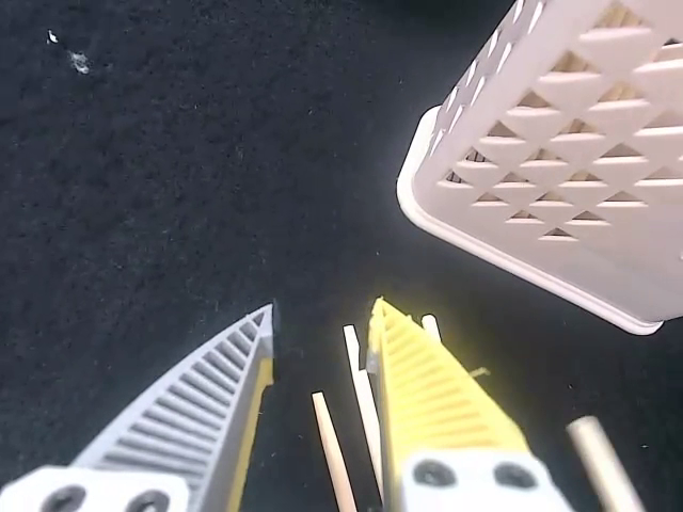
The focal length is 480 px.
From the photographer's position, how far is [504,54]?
0.17 meters

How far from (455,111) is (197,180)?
10.8cm

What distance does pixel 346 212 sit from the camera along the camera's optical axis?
0.21m

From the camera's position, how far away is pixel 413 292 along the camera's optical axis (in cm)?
20.4

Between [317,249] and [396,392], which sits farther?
[317,249]

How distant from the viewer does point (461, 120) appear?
0.595 ft

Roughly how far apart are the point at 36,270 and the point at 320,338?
10.2cm

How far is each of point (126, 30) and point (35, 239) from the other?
0.10m

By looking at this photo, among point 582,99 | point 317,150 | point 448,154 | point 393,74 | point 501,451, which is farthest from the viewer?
point 393,74

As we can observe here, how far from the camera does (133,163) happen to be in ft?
0.63

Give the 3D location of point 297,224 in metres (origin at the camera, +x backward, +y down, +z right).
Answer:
(-0.202, -0.010, -0.013)

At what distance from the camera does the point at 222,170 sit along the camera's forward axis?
0.663 ft

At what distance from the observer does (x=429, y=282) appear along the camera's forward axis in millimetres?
209

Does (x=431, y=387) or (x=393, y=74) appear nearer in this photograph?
(x=431, y=387)

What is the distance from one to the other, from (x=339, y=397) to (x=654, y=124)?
0.13 metres

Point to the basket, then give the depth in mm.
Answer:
(555, 192), 176 mm

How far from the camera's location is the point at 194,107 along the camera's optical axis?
0.21m

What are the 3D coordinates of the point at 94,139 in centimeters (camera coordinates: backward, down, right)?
(-19.1, -4.3, -9.2)
